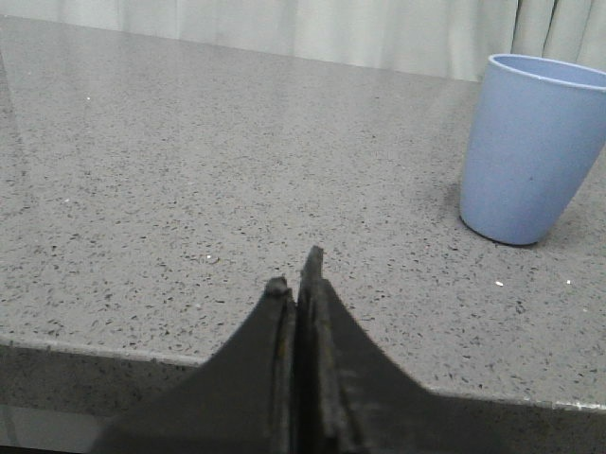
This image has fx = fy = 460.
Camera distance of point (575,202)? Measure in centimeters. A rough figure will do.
About 38 centimeters

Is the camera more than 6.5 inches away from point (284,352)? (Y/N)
N

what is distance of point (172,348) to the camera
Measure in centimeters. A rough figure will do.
About 19 centimeters

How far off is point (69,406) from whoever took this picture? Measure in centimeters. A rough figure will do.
About 19 centimeters

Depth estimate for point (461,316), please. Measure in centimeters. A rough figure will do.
About 23 centimeters

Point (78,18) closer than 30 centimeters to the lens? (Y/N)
N

